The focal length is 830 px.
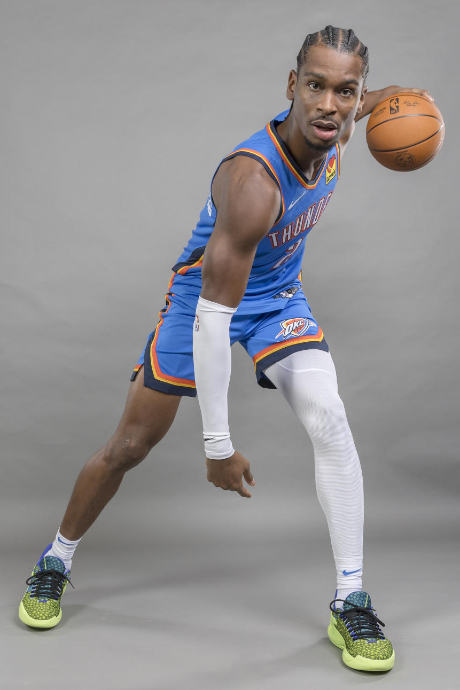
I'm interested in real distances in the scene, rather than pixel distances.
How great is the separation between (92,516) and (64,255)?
1.75 m

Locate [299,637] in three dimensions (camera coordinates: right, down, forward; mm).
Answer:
(282, 1179, 3350)

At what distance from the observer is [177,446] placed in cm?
479

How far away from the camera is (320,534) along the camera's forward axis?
460 centimetres

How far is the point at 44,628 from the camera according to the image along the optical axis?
3.45 metres

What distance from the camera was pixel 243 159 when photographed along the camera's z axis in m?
2.99

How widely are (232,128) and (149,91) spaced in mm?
532

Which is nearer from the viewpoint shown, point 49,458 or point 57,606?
point 57,606

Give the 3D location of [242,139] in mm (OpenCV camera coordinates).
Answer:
(75, -1201, 4866)

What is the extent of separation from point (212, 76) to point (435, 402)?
7.59ft

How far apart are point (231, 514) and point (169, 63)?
2.65 meters

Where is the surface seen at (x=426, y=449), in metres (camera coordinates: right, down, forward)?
(1.15, 0.61, 4.88)

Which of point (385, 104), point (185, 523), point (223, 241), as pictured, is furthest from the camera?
point (185, 523)

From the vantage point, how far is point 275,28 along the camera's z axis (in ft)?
16.1

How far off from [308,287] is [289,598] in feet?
5.92

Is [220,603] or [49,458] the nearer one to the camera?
[220,603]

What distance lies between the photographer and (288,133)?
3127 mm

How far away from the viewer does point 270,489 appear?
481 centimetres

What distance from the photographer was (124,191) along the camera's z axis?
4.86 meters

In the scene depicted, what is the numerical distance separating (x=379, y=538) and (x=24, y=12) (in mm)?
3613

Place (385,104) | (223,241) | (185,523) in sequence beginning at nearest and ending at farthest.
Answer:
1. (223,241)
2. (385,104)
3. (185,523)

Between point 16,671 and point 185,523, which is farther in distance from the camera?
point 185,523

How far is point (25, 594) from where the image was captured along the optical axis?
3.58 m
